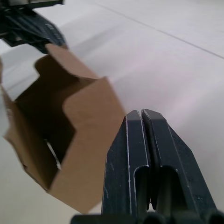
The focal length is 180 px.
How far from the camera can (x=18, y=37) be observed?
196 millimetres

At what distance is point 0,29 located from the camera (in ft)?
0.63

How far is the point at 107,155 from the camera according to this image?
2.66 inches

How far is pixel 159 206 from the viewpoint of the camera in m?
0.06

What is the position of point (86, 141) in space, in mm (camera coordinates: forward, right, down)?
(97, -13, 15)

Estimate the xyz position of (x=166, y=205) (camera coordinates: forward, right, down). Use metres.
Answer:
(0.060, 0.018, 0.032)

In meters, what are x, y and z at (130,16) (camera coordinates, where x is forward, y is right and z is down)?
(0.377, 0.039, -0.200)

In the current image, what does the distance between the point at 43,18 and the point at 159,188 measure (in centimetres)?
19.4

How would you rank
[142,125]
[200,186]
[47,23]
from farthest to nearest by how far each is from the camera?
[47,23]
[142,125]
[200,186]

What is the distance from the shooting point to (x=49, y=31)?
0.17 meters

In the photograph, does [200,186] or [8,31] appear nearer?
[200,186]

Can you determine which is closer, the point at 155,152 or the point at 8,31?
the point at 155,152

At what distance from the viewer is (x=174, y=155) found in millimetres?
60

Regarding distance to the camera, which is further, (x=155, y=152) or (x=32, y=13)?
(x=32, y=13)

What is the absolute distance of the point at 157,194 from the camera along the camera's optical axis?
6.2 centimetres

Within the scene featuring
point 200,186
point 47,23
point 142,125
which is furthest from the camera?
point 47,23

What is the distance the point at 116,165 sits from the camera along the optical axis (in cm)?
6.2

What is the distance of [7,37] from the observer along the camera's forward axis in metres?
0.20

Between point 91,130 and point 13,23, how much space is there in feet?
0.50

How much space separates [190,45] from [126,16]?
0.17 metres

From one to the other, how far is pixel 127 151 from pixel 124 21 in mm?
366
